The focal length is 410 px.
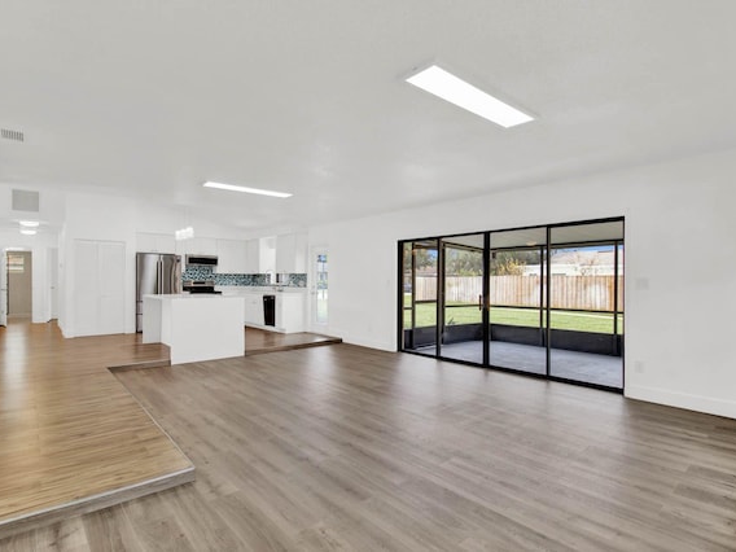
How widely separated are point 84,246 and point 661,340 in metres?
10.0

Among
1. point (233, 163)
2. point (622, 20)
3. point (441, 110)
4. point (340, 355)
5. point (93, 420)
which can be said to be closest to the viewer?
point (622, 20)

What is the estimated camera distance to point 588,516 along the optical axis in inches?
89.6

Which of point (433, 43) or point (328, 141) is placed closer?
point (433, 43)

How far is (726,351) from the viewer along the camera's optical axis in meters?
3.90

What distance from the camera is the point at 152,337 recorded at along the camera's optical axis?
25.7ft

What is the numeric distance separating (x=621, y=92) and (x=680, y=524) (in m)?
2.70

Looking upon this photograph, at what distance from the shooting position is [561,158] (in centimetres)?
424

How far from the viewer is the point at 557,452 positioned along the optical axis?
3118mm

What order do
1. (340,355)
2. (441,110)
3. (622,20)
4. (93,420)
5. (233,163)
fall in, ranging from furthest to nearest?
(340,355)
(233,163)
(93,420)
(441,110)
(622,20)

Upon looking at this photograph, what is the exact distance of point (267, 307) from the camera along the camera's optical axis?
9969 millimetres

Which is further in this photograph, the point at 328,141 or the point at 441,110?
the point at 328,141

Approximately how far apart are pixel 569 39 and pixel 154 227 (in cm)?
941

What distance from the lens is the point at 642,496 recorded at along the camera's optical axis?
2.47 meters

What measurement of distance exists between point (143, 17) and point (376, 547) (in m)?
2.88

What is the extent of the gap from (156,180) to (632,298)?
6083 mm

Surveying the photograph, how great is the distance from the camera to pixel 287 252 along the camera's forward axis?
10174 mm

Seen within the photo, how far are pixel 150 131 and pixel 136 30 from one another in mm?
1651

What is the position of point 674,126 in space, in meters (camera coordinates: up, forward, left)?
(1.26, 3.33, -2.58)

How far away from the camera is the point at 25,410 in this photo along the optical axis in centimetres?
392

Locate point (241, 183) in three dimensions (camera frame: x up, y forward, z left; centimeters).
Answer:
(126, 557, 171)

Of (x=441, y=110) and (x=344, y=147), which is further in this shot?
(x=344, y=147)

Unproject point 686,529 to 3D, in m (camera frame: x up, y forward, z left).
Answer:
(-1.38, 2.15, -1.73)
